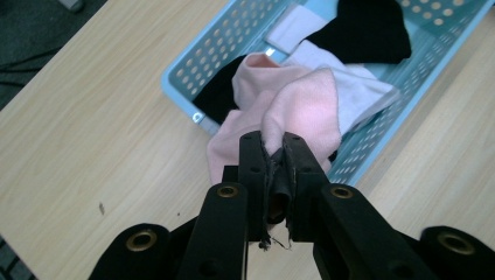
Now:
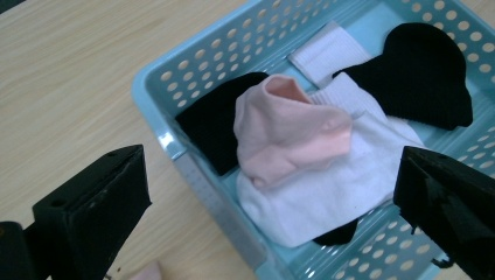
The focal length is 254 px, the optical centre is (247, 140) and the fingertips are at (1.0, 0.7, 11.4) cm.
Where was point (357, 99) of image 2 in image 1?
[318, 57]
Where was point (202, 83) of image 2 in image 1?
[205, 73]
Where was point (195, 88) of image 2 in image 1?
[201, 77]
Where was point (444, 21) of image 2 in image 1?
out of view
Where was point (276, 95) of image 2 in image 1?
[254, 66]
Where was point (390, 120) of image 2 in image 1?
[348, 67]
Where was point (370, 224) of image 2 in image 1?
[349, 146]
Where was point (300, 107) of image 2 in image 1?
[272, 71]
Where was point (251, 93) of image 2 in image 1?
[238, 70]
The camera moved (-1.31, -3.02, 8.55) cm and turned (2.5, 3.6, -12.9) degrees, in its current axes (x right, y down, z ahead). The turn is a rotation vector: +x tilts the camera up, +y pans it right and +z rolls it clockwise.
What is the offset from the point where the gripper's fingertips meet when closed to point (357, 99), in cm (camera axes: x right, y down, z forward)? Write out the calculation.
Same point in image 1: (318, 57)
Lens distortion: small
With the camera's turn undone = (318, 57) rotated by (-2.5, -3.6, 12.9) degrees = (315, 86)
Parallax in x = 315 - 357 = -42 px
Pixels from centre = 315 - 247 = 68 px
Depth = (focal length * move right - pixels from centre * move ahead) / parallax = (254 * (-1.31) - 68 * 8.55) / (-42) = (-332.74 - 581.4) / (-42) = -914.14 / (-42) = 21.8 cm
Right of the camera = (x - centre x) * depth / focal length = (357 - 247) * 21.8 / 254 = 9.4 cm
Down from the camera = (y - centre y) * depth / focal length = (99 - 140) * 21.8 / 254 = -3.5 cm
From the fingertips = (right, down, depth) - fingertips = (9.4, -3.5, 21.8) - (1.0, 0.7, 11.4) = (8.4, -4.2, 10.4) cm
Would closing now pinch that exact spot? no
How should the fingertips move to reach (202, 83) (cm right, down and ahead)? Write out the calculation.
Same point in image 1: (205, 73)
Lens distortion: small
With the camera's turn undone = (205, 73) rotated by (-2.5, -3.6, 12.9) degrees = (204, 75)
Parallax in y = 75 - 83 = -8 px, too small to triangulate
Estimated depth ≈ 22.7 cm
Right of the camera = (x - centre x) * depth / focal length = (202 - 247) * 22.7 / 254 = -4.0 cm
Down from the camera = (y - centre y) * depth / focal length = (83 - 140) * 22.7 / 254 = -5.1 cm
From the fingertips = (right, down, depth) - fingertips = (-4.0, -5.1, 22.7) - (1.0, 0.7, 11.4) = (-5.0, -5.8, 11.3) cm
Would closing now pinch that exact spot? no
